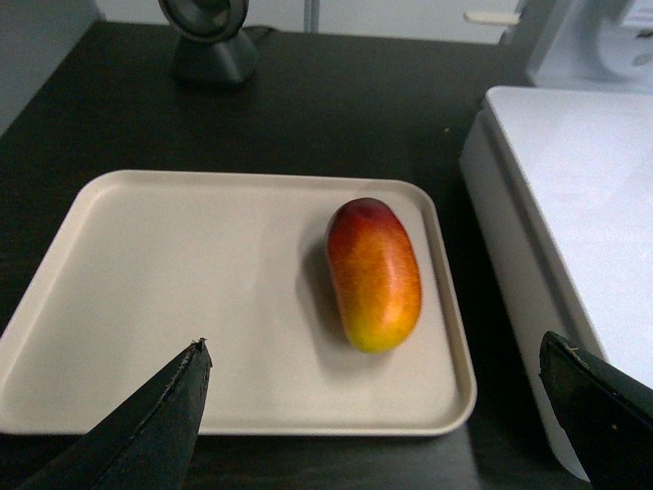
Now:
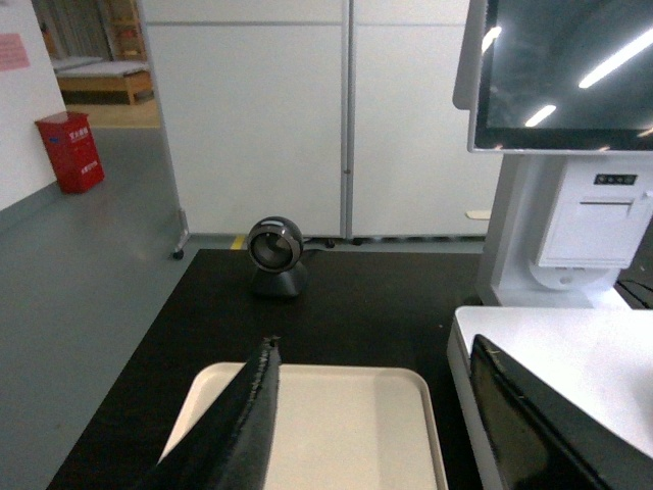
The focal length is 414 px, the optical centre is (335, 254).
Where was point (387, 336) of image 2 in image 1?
[373, 140]
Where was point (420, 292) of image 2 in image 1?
[418, 87]
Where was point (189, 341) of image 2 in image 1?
[77, 140]
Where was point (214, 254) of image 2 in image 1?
[116, 29]
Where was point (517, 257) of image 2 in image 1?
[583, 18]
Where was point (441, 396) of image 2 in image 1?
[450, 217]
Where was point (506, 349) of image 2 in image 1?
[566, 144]
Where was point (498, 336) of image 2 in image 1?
[550, 128]
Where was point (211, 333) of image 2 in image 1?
[113, 130]
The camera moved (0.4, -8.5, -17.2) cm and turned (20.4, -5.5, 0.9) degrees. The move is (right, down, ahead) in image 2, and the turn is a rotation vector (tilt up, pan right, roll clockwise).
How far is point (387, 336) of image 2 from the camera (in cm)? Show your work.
Match in image 1: (373, 140)
Lens distortion: small
With the camera's turn undone = (373, 140) rotated by (-20.4, 5.5, -0.9) degrees = (411, 289)
Shift in y = 289 - 336 = -47 px
Pixels from centre = 289 - 254 = 35 px
Depth = (focal length * move down - pixels from centre * move ahead) / shift = (414 * (-8.5) - 35 * (-17.2)) / (-47) = (-3519 - (-602)) / (-47) = -2917 / (-47) = 62.1 cm
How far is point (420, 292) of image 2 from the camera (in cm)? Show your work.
Match in image 1: (418, 87)
Lens distortion: small
With the camera's turn undone = (418, 87) rotated by (-20.4, 5.5, -0.9) degrees = (451, 239)
Shift in y = 239 - 292 = -53 px
Pixels from centre = 239 - 254 = -15 px
Depth = (focal length * move down - pixels from centre * move ahead) / shift = (414 * (-8.5) - (-15) * (-17.2)) / (-53) = (-3519 - 258) / (-53) = -3777 / (-53) = 71.3 cm
